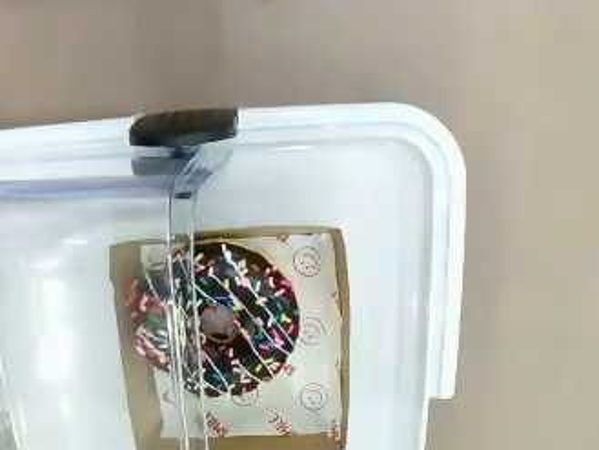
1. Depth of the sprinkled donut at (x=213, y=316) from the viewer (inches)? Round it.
About 14 inches from the camera.
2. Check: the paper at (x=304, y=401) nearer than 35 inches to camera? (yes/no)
Yes.
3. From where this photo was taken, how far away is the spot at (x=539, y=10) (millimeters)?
Looks like 375 millimeters.
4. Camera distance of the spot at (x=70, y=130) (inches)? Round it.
Close to 14 inches.
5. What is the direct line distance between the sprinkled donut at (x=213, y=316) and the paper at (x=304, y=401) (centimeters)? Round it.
It's about 9 centimeters.
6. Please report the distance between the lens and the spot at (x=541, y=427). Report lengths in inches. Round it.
The spot at (x=541, y=427) sits about 17 inches away.
